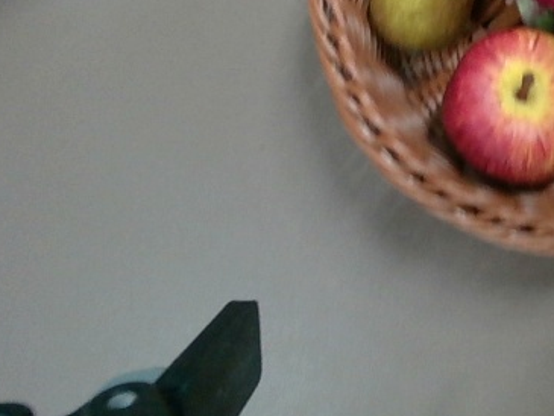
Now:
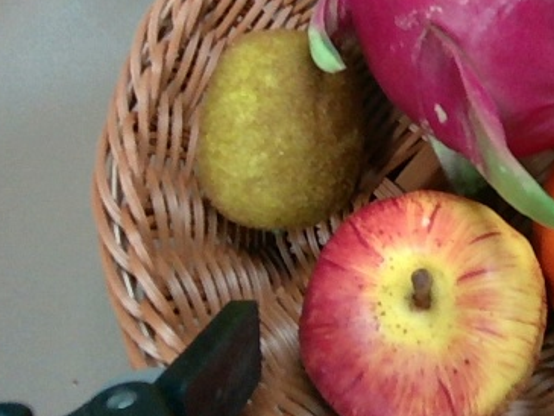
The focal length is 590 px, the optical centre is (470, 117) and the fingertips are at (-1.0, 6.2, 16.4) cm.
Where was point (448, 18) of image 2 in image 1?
out of view
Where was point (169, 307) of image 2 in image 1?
[365, 86]
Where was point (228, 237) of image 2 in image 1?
[381, 54]
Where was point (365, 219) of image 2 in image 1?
[491, 41]
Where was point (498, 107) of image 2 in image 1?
out of view
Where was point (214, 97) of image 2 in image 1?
out of view
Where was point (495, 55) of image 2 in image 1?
out of view
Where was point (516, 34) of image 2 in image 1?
out of view
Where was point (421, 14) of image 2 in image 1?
out of view
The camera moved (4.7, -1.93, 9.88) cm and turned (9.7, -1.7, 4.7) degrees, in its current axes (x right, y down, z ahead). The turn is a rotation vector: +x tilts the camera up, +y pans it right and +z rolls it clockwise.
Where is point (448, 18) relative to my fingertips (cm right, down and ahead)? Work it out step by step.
In image 1: out of view, so can't triangulate
Depth: about 15.8 cm
Right of the camera = (x - centre x) * depth / focal length = (448 - 470) * 15.8 / 590 = -0.6 cm
Down from the camera = (y - centre y) * depth / focal length = (18 - 117) * 15.8 / 590 = -2.7 cm
Offset = (right, down, depth) - fingertips = (-0.6, -2.7, 15.8) - (-1.0, 6.2, 16.4) = (0.4, -8.9, -0.6) cm
Would the fingertips close on that exact spot? no
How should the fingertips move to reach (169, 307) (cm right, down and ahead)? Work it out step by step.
In image 1: (365, 86)
Lens distortion: small
With the camera's turn undone = (365, 86) rotated by (-9.7, 1.7, -4.7) degrees = (384, 194)
Parallax in x = 384 - 169 = 215 px
Pixels from centre = 384 - 470 = -86 px
Depth = (focal length * move right - pixels from centre * move ahead) / parallax = (590 * 4.7 - (-86) * 9.88) / 215 = (2773 - (-849.68)) / 215 = 3622.68 / 215 = 16.8 cm
Right of the camera: about -8.7 cm
Down from the camera: about 5.5 cm
Offset = (right, down, depth) - fingertips = (-8.7, 5.5, 16.8) - (-1.0, 6.2, 16.4) = (-7.7, -0.7, 0.4) cm
Would the fingertips close on that exact spot? no
